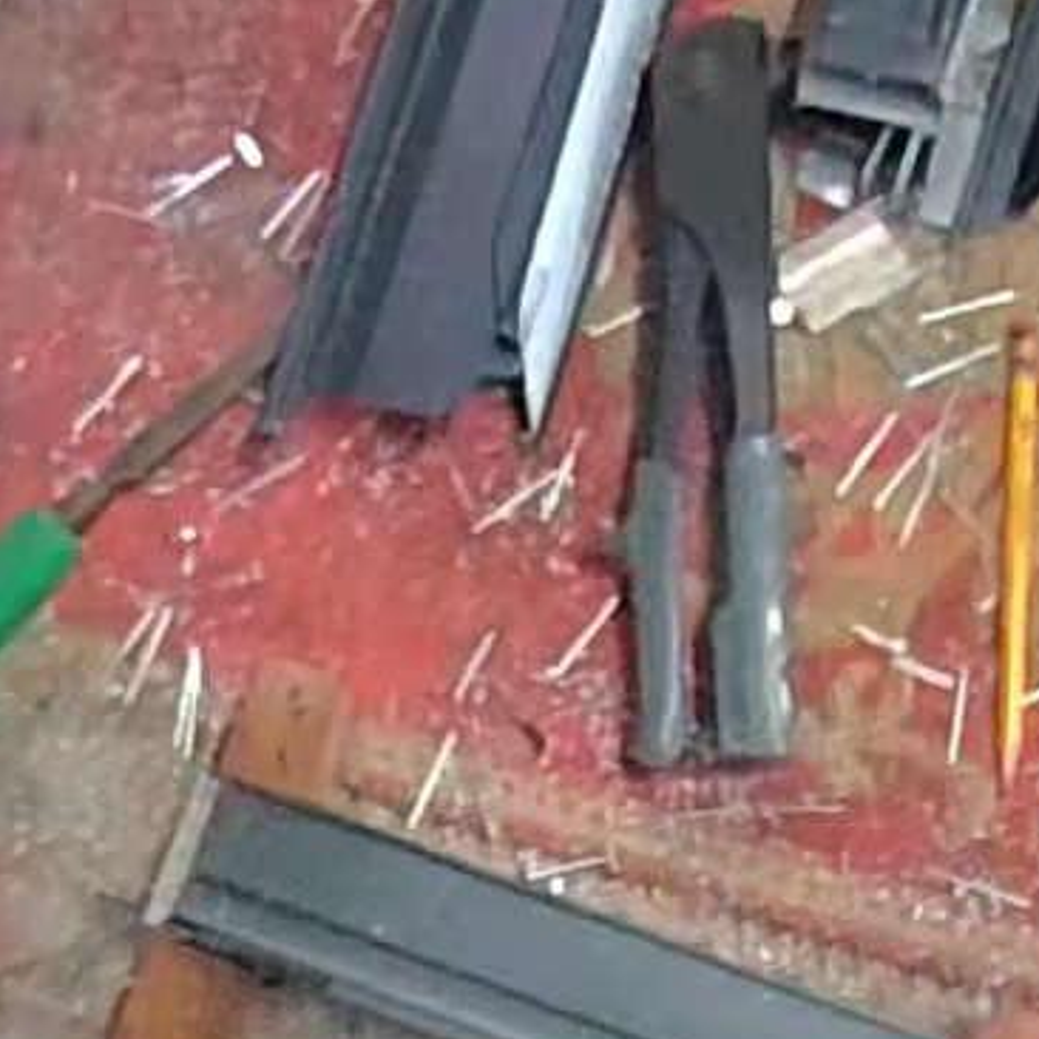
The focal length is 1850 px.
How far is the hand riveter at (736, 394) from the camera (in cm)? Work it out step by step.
Edge pixels: (694, 23), (713, 761)
Real span ≈ 24.4 cm
Apparent span = sqrt((713 - 694)^2 + (761 - 23)^2) = 738 px
Depth = focal length * real span / apparent span = 1850 * 24.4 / 738 = 61.2 cm
